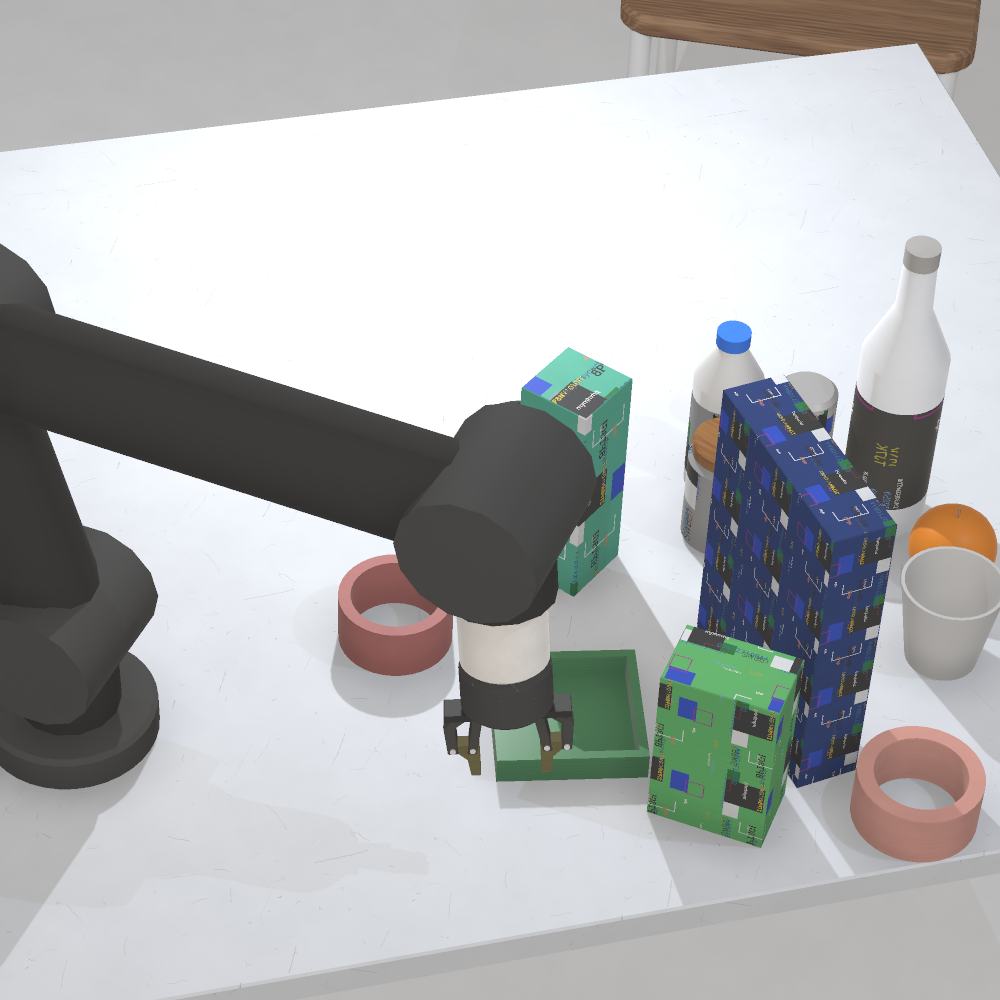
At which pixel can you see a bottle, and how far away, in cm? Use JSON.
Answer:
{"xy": [902, 392], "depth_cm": 248.7}

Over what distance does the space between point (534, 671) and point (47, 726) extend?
17.39 inches

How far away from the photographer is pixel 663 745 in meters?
2.307

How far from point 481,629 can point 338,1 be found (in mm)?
2489

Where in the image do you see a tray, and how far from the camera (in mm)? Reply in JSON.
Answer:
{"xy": [597, 723], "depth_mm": 2431}

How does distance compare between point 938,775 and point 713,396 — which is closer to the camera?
point 938,775

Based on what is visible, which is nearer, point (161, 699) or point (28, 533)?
point (28, 533)

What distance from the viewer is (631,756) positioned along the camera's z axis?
2375 mm

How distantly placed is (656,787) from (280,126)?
0.987 meters

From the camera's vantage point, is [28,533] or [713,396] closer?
[28,533]

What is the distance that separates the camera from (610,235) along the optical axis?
2917 millimetres

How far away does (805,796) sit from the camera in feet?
7.821

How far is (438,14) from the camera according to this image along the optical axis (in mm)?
4435

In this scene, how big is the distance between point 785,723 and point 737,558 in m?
0.168

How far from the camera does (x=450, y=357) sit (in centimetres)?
277.2

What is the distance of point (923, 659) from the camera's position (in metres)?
2.471

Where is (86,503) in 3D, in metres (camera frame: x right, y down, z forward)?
(-0.366, 0.003, 2.609)

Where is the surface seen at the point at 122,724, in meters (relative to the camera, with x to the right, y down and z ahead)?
(-0.303, 0.180, 2.369)

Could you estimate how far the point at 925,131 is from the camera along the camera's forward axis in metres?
3.064
